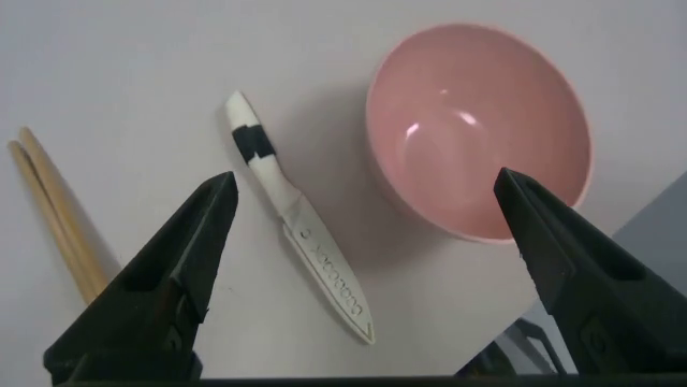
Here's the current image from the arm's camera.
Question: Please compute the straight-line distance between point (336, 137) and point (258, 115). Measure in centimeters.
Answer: approx 6.5 cm

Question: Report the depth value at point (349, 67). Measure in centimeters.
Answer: Close to 30.9 cm.

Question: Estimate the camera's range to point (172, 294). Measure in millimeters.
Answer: 80 mm.

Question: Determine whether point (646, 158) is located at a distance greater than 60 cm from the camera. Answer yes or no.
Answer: No

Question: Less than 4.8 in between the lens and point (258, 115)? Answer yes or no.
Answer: No

